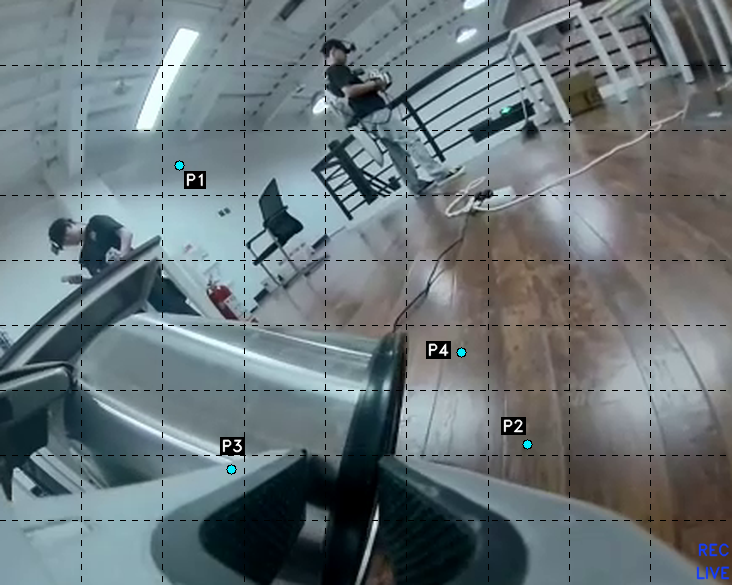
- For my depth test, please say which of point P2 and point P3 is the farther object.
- point P2
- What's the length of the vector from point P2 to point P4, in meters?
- 0.20 meters
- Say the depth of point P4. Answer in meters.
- 0.41 meters
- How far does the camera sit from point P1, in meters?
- 2.97 meters
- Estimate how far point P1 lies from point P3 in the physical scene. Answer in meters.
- 4.36 meters
